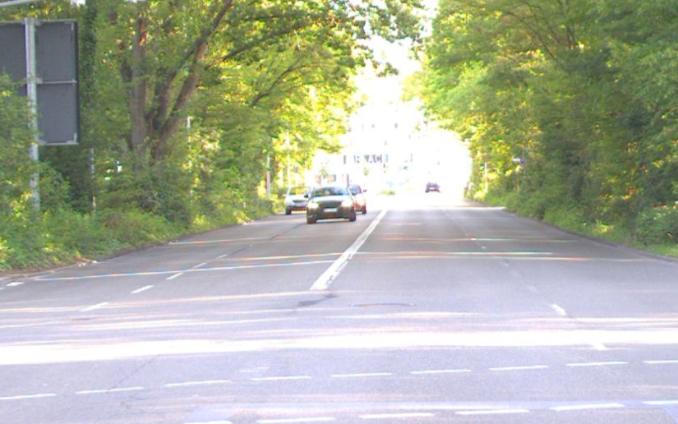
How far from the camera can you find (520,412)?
737 inches

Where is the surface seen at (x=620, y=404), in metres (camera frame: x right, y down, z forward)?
(1.91, 1.30, 19.05)

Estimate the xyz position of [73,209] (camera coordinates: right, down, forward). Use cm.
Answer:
(-584, -6, 6237)

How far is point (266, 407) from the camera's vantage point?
1918cm

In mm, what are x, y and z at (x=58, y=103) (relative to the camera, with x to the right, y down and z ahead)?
(-6359, -2450, 64166)

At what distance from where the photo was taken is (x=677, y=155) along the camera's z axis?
6257 centimetres

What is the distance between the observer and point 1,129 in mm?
62216

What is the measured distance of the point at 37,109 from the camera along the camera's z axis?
208ft

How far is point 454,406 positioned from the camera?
19.1m

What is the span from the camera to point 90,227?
218ft

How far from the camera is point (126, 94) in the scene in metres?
79.0

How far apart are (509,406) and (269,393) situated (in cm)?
235

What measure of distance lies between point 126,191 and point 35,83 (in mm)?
11750

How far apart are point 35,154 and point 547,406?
142 ft

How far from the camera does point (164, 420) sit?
18825 mm
